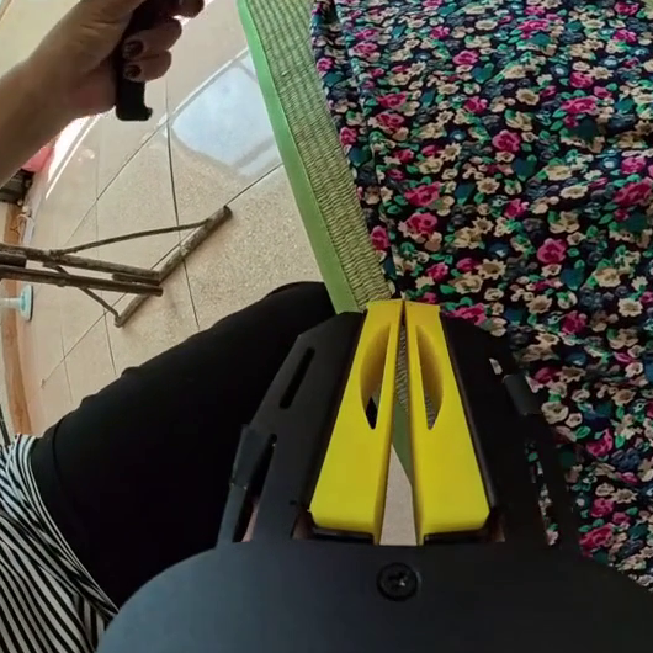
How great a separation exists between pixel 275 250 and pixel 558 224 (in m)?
0.959

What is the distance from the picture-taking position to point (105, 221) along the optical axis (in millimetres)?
1615

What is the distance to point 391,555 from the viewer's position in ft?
0.158

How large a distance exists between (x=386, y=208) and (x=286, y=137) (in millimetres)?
114

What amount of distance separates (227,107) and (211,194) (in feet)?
1.209

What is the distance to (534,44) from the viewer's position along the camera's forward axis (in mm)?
151

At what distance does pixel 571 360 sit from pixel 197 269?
125.6 centimetres

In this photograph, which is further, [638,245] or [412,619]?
[638,245]

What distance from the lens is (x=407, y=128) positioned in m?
0.199

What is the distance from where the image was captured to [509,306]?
0.583 ft

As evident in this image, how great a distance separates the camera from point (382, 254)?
0.676 feet

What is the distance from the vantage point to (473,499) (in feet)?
0.194

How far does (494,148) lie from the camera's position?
0.174 m

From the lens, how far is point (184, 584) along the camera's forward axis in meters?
0.047

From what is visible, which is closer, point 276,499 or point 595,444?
point 276,499

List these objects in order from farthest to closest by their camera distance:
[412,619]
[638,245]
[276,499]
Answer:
[638,245], [276,499], [412,619]

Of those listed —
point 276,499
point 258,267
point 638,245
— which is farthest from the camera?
point 258,267

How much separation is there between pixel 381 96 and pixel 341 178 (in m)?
0.064

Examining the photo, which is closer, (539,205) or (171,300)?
(539,205)

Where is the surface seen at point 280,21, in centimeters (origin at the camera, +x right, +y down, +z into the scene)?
(-6.0, -28.8, 25.9)

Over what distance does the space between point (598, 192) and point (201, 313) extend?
1.235 m

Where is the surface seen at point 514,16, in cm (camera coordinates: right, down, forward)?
(11.7, -21.7, 15.7)

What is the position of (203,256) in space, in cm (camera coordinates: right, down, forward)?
(-44.8, -24.4, 122.0)
